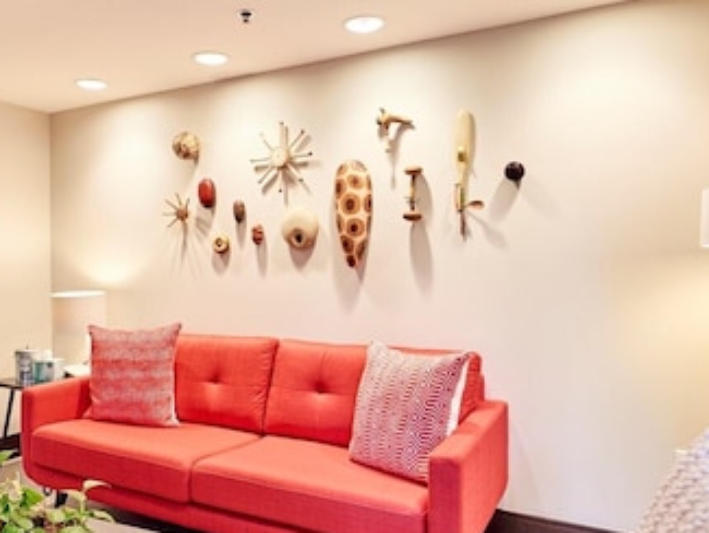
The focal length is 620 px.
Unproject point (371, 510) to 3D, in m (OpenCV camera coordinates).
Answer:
(0.05, 0.81, 2.12)

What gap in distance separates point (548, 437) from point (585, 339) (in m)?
0.45

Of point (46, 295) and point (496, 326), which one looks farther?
point (46, 295)

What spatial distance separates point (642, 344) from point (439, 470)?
1093mm

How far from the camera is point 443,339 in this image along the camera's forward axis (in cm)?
297

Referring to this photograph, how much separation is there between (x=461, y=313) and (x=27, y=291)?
9.32ft

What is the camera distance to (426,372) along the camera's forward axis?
244 centimetres

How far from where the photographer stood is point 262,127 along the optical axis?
3.37 meters

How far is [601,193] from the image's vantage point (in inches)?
106

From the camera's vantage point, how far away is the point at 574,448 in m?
2.74

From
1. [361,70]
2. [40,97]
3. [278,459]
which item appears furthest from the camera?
[40,97]

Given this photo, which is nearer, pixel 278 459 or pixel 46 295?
pixel 278 459

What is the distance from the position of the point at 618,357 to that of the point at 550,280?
0.40m

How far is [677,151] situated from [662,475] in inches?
49.9

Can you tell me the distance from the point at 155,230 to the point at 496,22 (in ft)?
7.21

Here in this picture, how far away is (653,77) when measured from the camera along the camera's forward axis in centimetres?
260

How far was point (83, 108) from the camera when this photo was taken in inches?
155

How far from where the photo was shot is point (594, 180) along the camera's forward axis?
2.70m

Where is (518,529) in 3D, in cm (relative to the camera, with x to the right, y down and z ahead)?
(69, 114, 283)

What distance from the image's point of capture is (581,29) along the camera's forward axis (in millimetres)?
2710

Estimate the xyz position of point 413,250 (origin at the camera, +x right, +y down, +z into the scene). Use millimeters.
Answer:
(263, -81, 3012)

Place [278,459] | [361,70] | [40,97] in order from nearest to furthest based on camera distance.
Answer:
[278,459] → [361,70] → [40,97]

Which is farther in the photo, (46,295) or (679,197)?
(46,295)
